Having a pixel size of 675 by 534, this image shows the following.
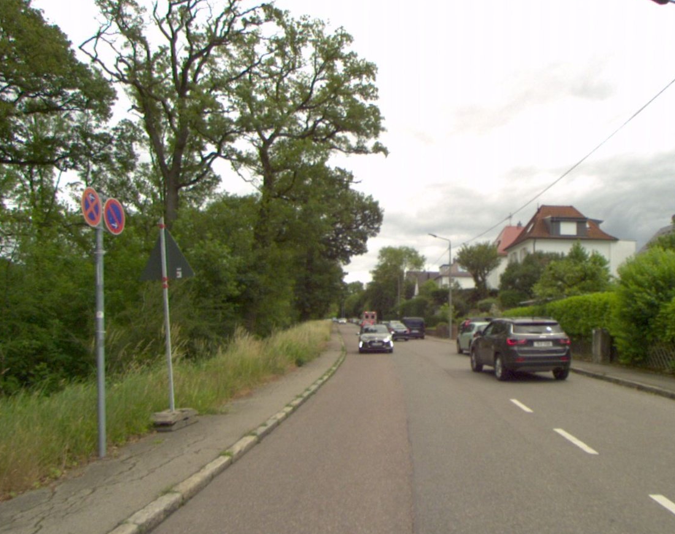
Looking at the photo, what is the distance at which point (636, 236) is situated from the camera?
54.2 metres

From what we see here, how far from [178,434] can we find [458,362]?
14.3 m

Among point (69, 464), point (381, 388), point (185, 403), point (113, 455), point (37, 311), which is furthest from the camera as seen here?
point (37, 311)

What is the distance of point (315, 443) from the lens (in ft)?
25.2

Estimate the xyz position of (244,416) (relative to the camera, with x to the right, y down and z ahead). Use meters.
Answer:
(-1.54, 2.59, 9.65)

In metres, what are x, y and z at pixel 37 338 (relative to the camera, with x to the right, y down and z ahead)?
(-9.96, 2.52, 20.24)

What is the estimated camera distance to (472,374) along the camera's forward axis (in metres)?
16.1

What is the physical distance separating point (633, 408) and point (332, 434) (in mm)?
5737

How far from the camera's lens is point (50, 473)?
572 cm

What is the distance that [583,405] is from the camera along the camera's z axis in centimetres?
1004

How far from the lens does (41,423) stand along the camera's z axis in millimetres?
6732

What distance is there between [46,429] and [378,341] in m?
21.5

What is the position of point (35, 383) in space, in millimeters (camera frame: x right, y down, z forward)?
(-9073, 3627, 18175)

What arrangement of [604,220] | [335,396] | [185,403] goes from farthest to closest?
[604,220]
[335,396]
[185,403]

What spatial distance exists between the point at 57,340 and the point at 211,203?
2145cm

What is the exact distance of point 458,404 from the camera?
422 inches

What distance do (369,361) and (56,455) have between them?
17764mm

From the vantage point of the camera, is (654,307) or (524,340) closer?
(524,340)

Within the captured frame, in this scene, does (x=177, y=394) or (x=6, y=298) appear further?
(x=6, y=298)

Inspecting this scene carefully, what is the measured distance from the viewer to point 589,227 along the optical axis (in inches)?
2192

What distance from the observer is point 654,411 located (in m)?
9.10

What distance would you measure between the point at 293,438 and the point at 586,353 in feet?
46.9

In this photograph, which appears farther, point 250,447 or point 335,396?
point 335,396
